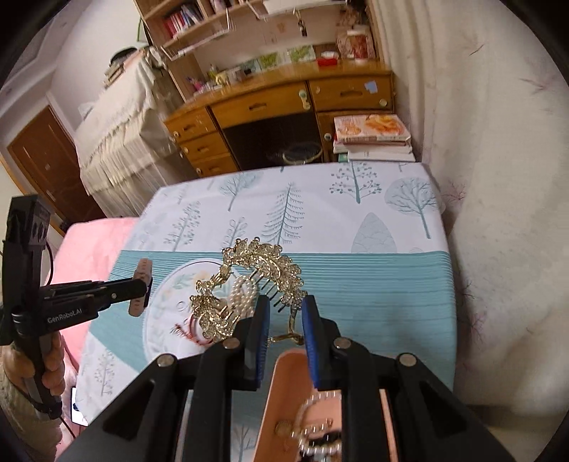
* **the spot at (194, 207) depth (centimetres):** 42.5
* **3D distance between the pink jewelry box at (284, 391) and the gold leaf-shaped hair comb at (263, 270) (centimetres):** 14.0
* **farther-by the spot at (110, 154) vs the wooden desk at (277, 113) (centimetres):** 26.2
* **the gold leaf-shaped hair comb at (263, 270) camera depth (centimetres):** 12.7
